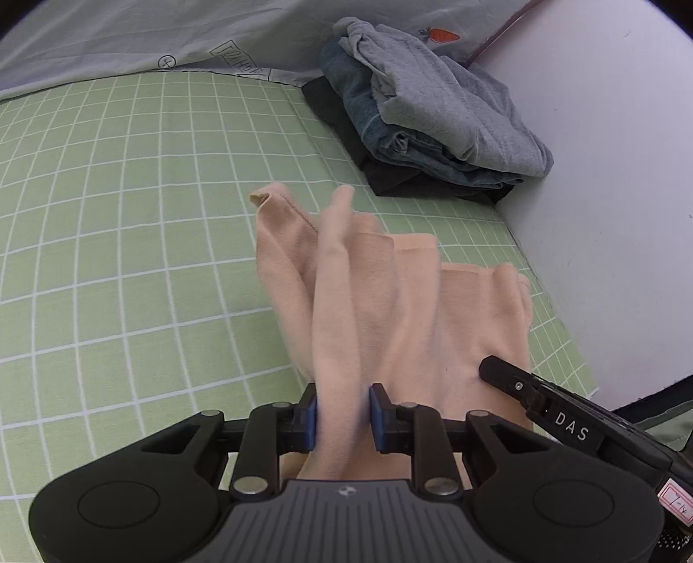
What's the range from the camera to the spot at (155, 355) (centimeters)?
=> About 19.3 centimeters
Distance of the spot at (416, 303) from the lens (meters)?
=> About 0.172 meters
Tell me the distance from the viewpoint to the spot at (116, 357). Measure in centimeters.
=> About 17.9 centimeters
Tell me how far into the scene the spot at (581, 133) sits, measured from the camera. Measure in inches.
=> About 13.6 inches
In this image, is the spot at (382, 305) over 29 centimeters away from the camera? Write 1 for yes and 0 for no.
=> 0
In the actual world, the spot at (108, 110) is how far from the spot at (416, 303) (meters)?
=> About 0.458 meters
